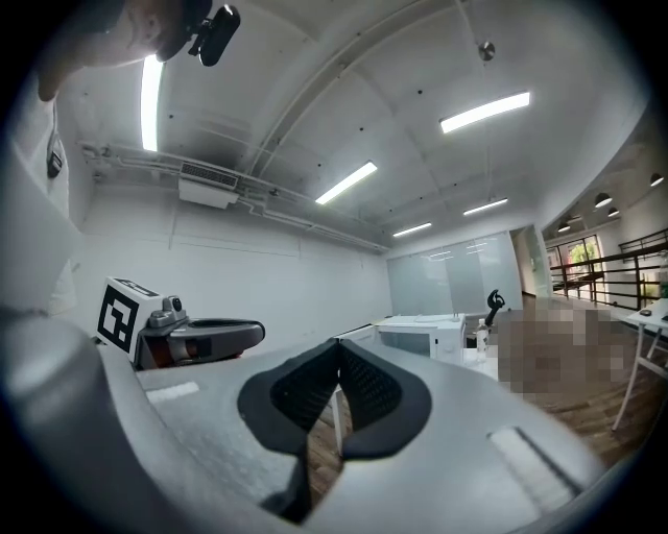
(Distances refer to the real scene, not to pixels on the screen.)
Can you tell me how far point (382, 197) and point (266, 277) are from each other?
3405mm

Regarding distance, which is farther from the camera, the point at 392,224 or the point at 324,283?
the point at 392,224

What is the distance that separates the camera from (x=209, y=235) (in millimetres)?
2334

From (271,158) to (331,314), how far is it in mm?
3422

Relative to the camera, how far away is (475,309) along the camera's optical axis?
3.55 m

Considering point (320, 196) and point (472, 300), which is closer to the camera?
point (320, 196)

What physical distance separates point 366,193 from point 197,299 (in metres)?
4.13

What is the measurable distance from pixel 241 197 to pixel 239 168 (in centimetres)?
49.9

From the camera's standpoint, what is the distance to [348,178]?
79.60 inches

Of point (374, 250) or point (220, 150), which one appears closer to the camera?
point (220, 150)

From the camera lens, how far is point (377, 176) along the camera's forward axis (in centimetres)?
311.1

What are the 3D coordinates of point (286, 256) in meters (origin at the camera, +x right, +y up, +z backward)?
(-1.099, 0.142, -3.316)

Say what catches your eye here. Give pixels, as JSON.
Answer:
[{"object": "microwave", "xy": [424, 335]}]

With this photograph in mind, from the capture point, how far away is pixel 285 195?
2.91 metres

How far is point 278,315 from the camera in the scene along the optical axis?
2.88m

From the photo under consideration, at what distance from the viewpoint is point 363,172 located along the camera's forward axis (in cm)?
191.8

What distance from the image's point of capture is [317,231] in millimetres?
3555

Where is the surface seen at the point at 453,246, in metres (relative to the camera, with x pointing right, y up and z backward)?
(3.537, 0.486, -4.172)
